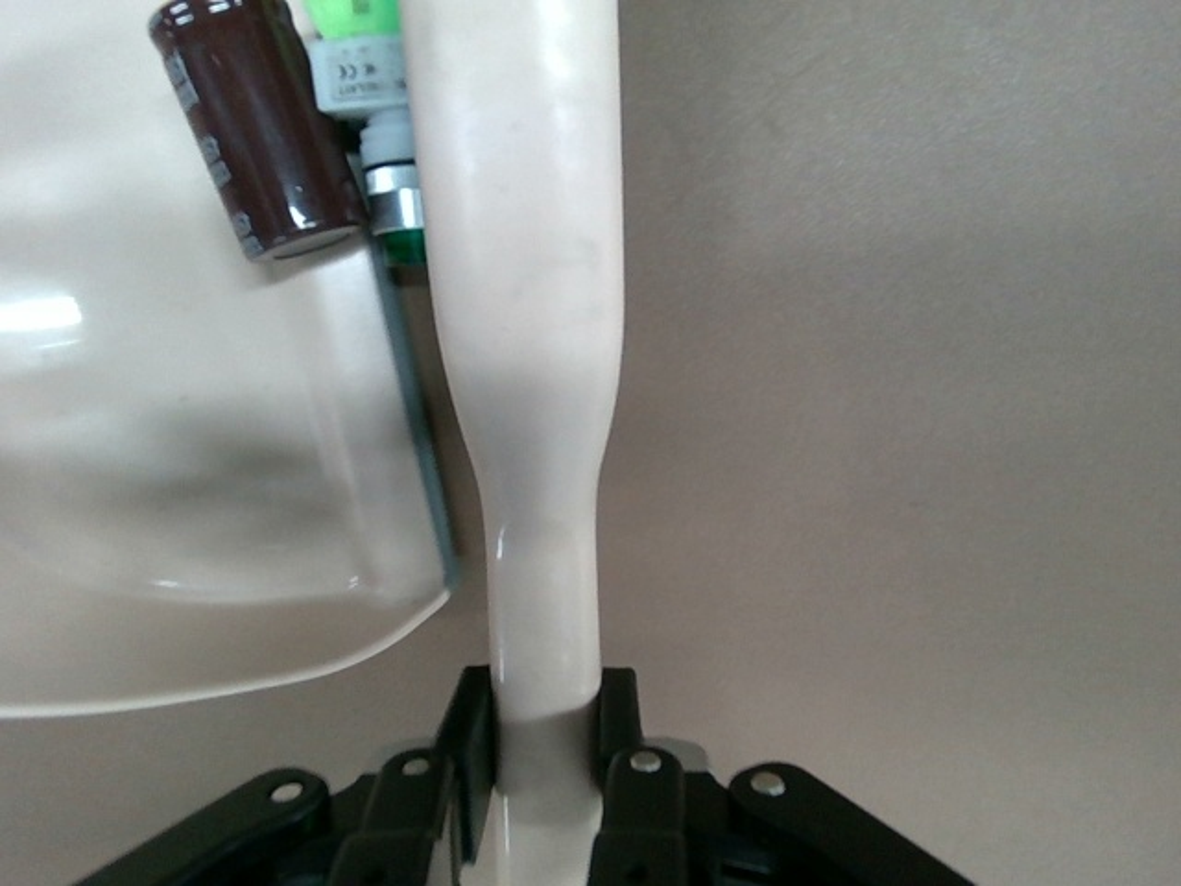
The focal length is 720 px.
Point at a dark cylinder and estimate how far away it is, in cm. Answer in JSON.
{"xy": [235, 59], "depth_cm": 15.5}
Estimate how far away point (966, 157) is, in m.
0.18
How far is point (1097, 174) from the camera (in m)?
0.18
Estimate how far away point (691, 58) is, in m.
0.17
